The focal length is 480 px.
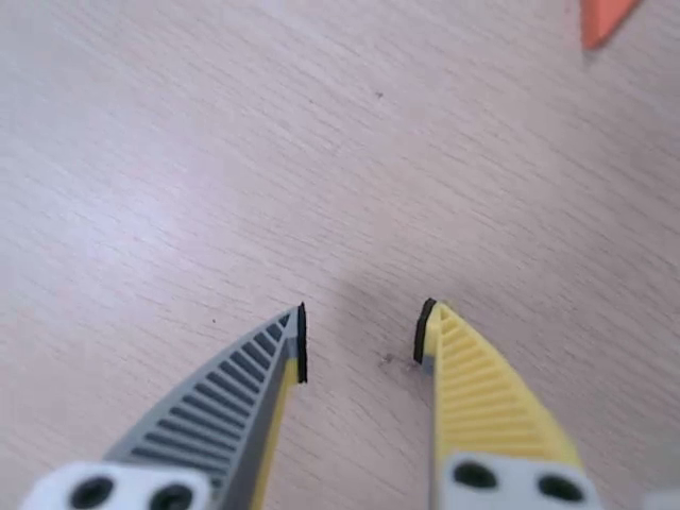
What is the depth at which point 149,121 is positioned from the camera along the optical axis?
13.3 cm

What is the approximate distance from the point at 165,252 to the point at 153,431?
0.222ft

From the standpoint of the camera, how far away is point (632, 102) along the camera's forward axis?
0.421 feet

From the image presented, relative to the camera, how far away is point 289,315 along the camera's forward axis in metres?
0.118

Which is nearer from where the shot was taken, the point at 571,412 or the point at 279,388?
the point at 279,388

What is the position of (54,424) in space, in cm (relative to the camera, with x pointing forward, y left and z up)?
(15.1, 8.5, -5.5)

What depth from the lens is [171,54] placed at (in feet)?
0.426

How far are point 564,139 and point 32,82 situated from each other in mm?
145

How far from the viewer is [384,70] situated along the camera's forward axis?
0.422ft

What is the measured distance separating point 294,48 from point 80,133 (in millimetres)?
64

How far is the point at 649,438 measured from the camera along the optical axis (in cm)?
14.4

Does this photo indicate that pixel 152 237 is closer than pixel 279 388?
No

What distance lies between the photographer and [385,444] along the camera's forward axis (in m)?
0.148

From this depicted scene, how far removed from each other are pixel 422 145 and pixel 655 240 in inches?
2.75

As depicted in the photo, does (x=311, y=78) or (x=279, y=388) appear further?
(x=311, y=78)

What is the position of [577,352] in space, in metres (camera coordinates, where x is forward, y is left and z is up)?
(0.140, -0.072, -0.030)

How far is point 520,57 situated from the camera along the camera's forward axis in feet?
0.417

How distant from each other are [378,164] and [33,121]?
96 mm

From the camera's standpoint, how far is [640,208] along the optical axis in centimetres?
13.3

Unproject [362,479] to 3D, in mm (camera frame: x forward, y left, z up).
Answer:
(150, -11, -71)

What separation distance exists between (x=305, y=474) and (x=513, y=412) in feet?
0.278
